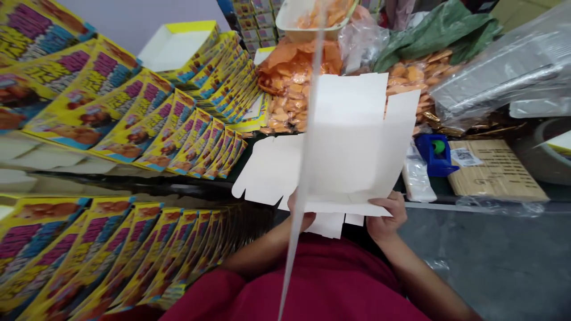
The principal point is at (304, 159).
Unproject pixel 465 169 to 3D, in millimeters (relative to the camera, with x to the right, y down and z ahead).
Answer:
(446, 37, 393)

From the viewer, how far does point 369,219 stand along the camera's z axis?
0.267m

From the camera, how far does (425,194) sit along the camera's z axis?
14.50 inches

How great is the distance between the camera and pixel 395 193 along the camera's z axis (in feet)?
0.825

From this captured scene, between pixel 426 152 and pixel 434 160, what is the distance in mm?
39

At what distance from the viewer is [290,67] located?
0.549 meters

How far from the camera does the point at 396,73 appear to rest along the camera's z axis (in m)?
0.487

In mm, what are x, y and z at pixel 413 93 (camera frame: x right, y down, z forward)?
(164, -132, 214)

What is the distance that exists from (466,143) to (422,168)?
19.6 centimetres

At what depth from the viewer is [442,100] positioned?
42.4cm

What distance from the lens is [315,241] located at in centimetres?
36.5

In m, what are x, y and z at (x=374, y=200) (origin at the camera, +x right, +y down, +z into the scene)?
(0.117, 0.092, 0.239)

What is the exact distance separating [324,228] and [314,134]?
0.312 meters

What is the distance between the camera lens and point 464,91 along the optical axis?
15.04 inches

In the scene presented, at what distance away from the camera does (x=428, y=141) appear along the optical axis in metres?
0.421
